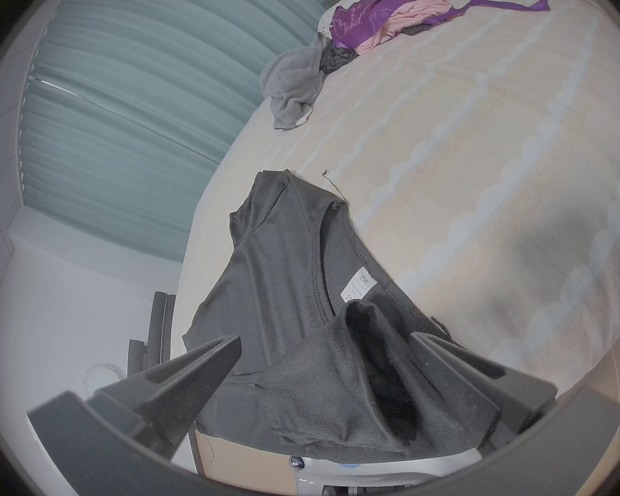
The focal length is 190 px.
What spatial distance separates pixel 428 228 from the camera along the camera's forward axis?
121mm

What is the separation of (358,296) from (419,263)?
53 millimetres

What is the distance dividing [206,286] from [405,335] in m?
0.513

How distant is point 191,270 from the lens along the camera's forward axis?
71.4 cm

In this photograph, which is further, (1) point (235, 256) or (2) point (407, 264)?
(1) point (235, 256)

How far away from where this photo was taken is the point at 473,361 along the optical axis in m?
0.050

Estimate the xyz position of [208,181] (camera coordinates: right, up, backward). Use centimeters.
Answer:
(-100.1, 64.3, -163.3)

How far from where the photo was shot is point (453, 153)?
11.6 cm

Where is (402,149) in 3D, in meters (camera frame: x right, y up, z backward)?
(0.089, 0.096, -0.155)

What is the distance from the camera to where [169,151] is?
1.288 metres

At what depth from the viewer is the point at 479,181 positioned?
0.098 m

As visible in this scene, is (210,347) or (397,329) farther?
(397,329)

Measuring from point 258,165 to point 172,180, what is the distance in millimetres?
1656

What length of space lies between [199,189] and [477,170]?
2067mm

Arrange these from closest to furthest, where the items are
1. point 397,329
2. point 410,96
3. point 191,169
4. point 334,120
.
point 397,329 → point 410,96 → point 334,120 → point 191,169

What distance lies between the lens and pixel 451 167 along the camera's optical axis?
11.6 centimetres

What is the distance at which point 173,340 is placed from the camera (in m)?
0.723

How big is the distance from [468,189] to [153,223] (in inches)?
101.55

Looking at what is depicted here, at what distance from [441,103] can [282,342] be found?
307 mm

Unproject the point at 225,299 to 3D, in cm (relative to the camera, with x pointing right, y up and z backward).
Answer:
(-16.5, -10.0, -33.9)

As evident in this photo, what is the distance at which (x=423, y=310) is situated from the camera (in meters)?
0.108

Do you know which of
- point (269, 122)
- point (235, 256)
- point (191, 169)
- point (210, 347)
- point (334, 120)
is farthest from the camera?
point (191, 169)

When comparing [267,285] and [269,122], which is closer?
[267,285]
